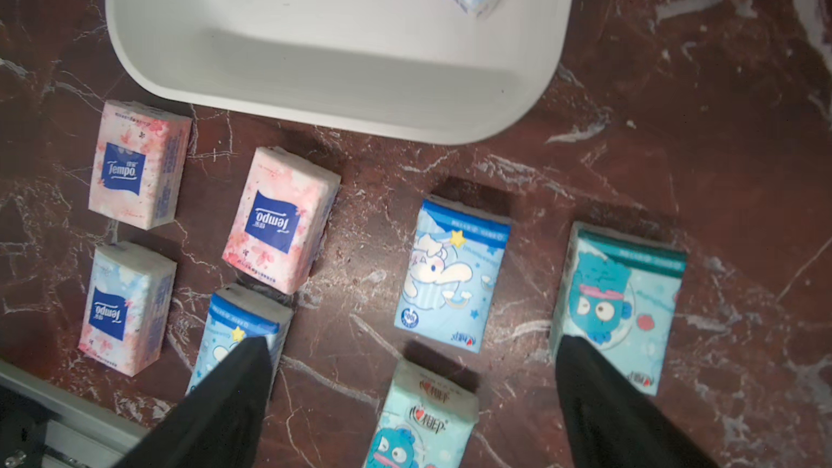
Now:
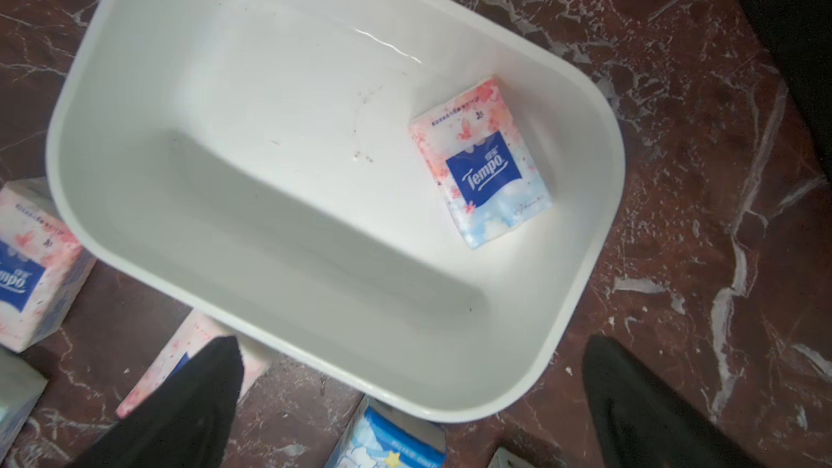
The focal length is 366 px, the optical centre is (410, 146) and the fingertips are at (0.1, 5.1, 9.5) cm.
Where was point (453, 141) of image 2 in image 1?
out of view
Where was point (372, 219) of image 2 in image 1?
[385, 38]
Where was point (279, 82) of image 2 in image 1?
out of view
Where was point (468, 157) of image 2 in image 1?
out of view
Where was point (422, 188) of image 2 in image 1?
out of view
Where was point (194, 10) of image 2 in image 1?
out of view
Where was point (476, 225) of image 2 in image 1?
out of view
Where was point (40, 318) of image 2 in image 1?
[154, 200]
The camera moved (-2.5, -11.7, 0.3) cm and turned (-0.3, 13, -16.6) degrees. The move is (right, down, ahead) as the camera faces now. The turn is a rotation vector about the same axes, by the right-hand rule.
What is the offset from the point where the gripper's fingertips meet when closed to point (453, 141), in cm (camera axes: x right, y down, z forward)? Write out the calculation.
Match in image 1: out of view, so can't triangulate
Estimated depth ~ 19.5 cm
Right of the camera = (x - centre x) * depth / focal length = (453 - 410) * 19.5 / 366 = 2.3 cm
Down from the camera = (y - centre y) * depth / focal length = (141 - 146) * 19.5 / 366 = -0.3 cm
From the fingertips = (right, down, depth) - fingertips = (2.3, -0.3, 19.5) - (0.1, 5.1, 9.5) = (2.2, -5.4, 10.0) cm
Between the fingers? no
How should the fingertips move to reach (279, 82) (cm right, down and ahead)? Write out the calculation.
Match in image 1: out of view, so can't triangulate
Estimated depth ~ 22.2 cm
Right of the camera ~ -8.0 cm
Down from the camera ~ -3.7 cm
From the fingertips = (right, down, depth) - fingertips = (-8.0, -3.7, 22.2) - (0.1, 5.1, 9.5) = (-8.1, -8.8, 12.7) cm
Between the fingers? no
